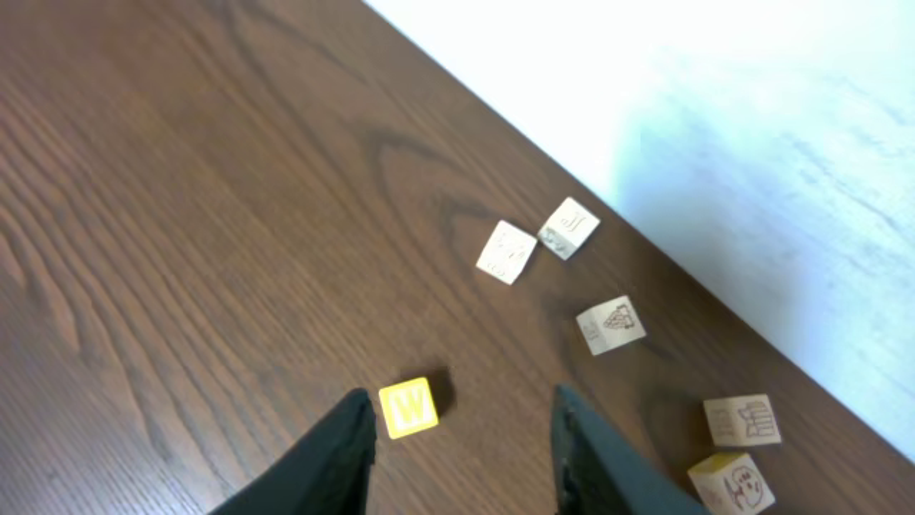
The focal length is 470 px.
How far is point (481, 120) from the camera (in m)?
0.399
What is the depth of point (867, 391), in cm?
31.5
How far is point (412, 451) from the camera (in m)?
0.301
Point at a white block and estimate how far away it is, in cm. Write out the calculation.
Location: (509, 245)
Endpoints: (494, 275), (519, 228)
Size in the image = √((519 − 494)² + (275 − 228)²) = 53 px
Actual size ≈ 3.8 cm
Depth = focal length × actual size ÷ size in the image = 470 × 3.8 ÷ 53 = 33.7 cm
